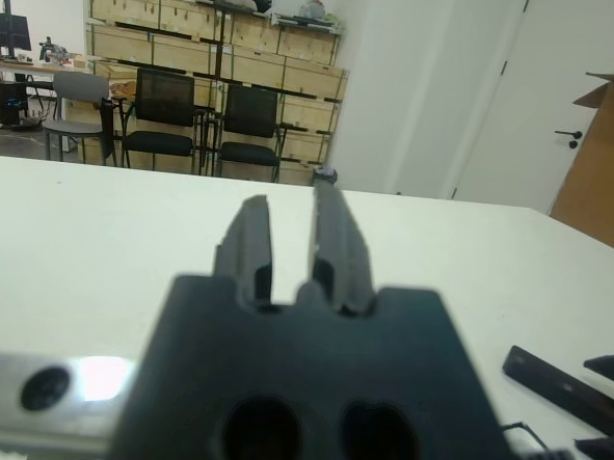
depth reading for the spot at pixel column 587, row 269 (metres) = 0.54
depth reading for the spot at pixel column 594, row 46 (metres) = 1.79
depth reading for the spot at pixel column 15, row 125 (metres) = 2.43
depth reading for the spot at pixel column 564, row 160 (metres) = 1.92
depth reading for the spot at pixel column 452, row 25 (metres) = 2.28
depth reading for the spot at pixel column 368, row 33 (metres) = 2.28
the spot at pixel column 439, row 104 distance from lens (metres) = 2.49
